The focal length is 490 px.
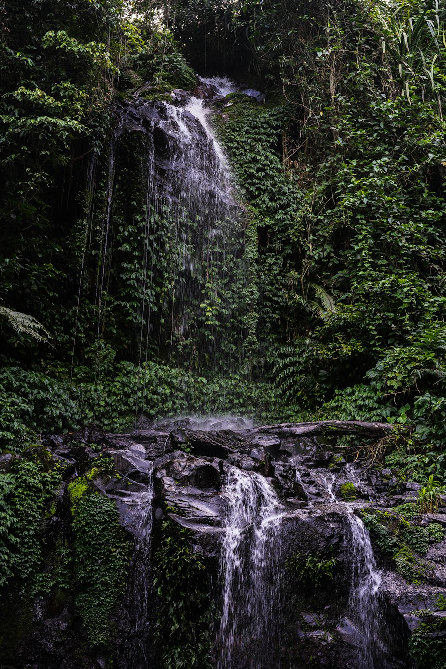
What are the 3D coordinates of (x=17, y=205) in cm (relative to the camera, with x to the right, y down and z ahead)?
(-376, -236, 918)

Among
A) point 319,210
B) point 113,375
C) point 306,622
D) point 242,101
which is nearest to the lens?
point 306,622

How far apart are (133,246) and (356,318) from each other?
5023 mm

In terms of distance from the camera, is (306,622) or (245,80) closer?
(306,622)

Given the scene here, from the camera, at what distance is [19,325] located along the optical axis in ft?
25.0

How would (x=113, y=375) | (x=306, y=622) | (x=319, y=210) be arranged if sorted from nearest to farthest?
(x=306, y=622)
(x=113, y=375)
(x=319, y=210)

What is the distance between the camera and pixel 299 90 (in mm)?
13699

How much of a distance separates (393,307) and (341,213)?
2.83 metres

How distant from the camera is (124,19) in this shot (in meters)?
11.5

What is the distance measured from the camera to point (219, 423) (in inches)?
404

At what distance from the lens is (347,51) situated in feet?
43.0

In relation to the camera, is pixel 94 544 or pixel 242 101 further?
pixel 242 101

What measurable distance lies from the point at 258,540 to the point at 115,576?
5.21 ft

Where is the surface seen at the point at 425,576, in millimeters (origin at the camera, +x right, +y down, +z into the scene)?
(2033, 2426, 4832)

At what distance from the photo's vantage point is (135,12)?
14.5 meters

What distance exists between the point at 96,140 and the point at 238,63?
7.69 metres

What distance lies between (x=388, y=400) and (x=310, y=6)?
36.9 feet

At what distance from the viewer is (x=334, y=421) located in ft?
27.1

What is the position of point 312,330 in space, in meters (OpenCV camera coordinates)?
(2.07, -0.10, 11.45)

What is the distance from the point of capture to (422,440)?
24.8 ft

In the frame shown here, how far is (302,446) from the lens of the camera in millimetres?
7787

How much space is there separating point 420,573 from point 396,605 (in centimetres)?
43

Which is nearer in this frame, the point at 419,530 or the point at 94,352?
the point at 419,530
